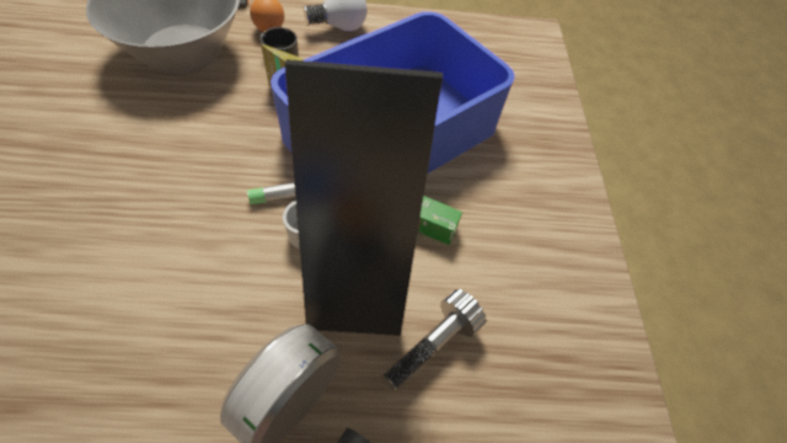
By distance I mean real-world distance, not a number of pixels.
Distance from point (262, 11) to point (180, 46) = 0.127 meters
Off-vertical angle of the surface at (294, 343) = 62 degrees
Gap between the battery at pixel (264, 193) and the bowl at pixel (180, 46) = 0.173 meters
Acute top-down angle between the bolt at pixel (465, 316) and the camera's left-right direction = 43 degrees
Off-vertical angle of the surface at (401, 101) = 15 degrees
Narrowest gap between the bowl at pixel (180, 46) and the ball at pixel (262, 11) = 0.026 meters
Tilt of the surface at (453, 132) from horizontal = 90 degrees
